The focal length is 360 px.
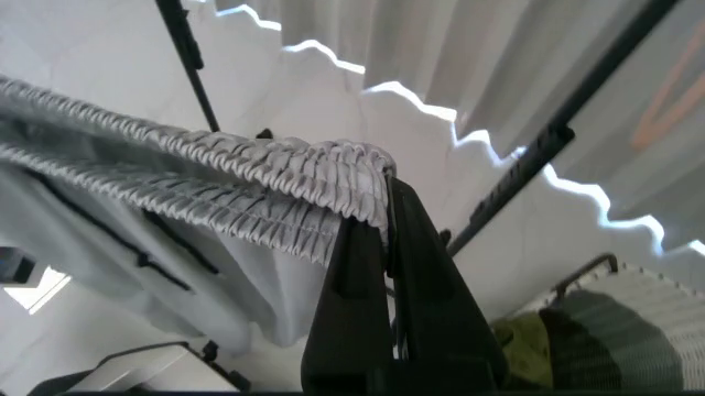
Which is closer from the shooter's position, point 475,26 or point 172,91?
point 475,26

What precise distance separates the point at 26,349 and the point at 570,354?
1.42 m

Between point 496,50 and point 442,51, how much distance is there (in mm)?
184

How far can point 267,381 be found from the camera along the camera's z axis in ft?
3.05

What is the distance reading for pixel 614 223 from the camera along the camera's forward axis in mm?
1219

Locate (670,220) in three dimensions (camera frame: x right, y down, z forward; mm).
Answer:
(1038, 73, 1132)

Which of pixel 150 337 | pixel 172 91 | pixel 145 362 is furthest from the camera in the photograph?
pixel 172 91

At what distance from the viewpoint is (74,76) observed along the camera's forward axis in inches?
54.85

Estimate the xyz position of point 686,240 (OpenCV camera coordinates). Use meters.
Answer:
(1.079, 0.135, 1.120)

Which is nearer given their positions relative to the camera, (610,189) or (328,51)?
(610,189)

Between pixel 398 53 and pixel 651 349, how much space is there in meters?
1.14

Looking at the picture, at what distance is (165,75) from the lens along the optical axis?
1419mm

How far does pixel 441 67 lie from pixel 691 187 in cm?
82.2

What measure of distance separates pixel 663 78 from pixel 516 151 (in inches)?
18.26

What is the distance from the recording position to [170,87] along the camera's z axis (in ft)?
4.57

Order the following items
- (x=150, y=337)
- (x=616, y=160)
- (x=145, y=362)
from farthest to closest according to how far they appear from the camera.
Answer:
1. (x=616, y=160)
2. (x=150, y=337)
3. (x=145, y=362)

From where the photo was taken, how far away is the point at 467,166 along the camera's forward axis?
1303mm

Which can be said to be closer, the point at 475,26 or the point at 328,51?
the point at 475,26

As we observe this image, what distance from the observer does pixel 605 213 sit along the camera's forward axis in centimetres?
123.1

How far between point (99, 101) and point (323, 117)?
85.3 cm

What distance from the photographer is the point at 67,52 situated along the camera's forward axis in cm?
145.1

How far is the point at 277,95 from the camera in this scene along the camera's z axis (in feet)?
4.61

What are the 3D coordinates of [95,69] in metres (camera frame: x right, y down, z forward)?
(-1.025, -0.518, 1.414)
